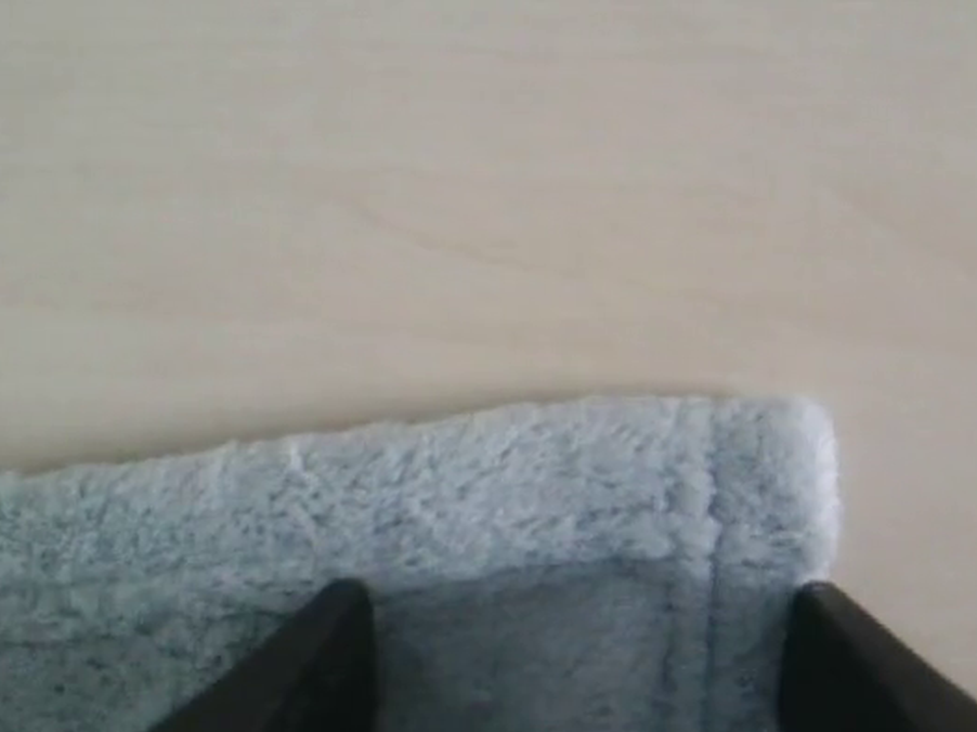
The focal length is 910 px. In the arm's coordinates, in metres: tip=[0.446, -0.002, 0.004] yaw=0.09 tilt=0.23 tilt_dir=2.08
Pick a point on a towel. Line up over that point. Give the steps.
Towel: pixel (582, 567)
Spot straight below the gripper: (582, 651)
Offset right in the picture: about -0.001 m
Offset up in the picture: about 0.011 m
Picture right, in the arm's axes = (cos(yaw), sin(yaw)) = (cos(0.09), sin(0.09)) = (0.996, 0.090)
Picture up, in the arm's axes = (-sin(yaw), cos(yaw)) = (-0.090, 0.996)
Move = offset right * picture right + offset up * picture up = -0.001 * (0.996, 0.090) + 0.011 * (-0.090, 0.996) = (-0.002, 0.011) m
Goal = tip + move = (0.446, -0.002) + (-0.002, 0.011) = (0.444, 0.009) m
Distance to move = sqrt((-0.002)^2 + 0.011^2) = 0.011 m
Lined up before the move (within 0.02 m)? 0.011 < 0.02, so yes
